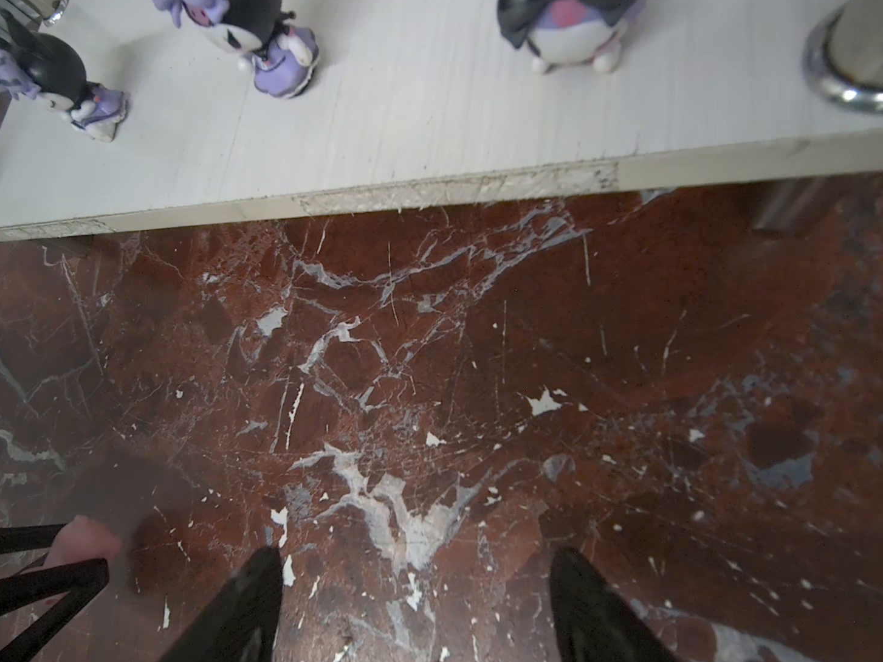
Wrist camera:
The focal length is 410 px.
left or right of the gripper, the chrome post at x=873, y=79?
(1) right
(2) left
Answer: (1)
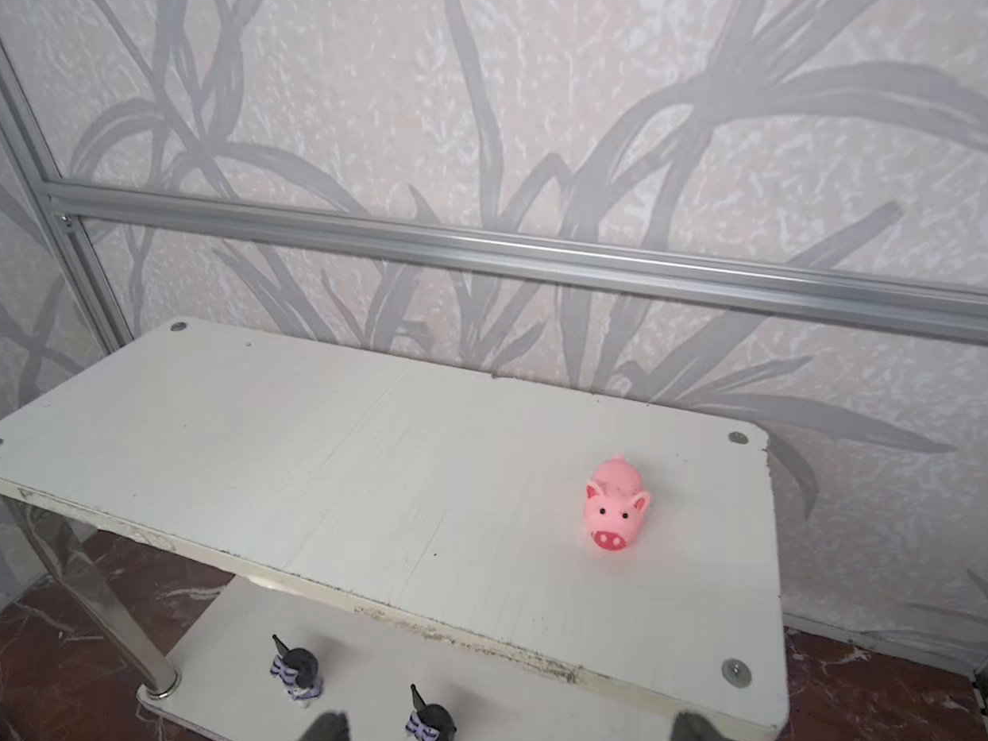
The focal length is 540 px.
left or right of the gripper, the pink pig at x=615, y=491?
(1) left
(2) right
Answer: (2)
